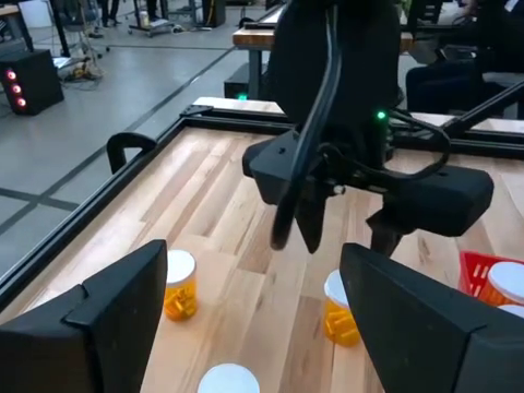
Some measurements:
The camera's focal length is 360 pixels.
In standard pixel coordinates, does the white cap at (516, 280) have a smaller x-coordinate than the unlabeled orange pill bottle at (342, 333)? No.
If the aim is to nudge the unlabeled orange pill bottle at (342, 333) so it ends up nearer the white cap at (516, 280), should the gripper contact the unlabeled orange pill bottle at (342, 333) on its right or left side from the camera's perspective? Left.
Which half of the photo should I crop off to remove the part of the basket at (476, 262), right or left? Right.
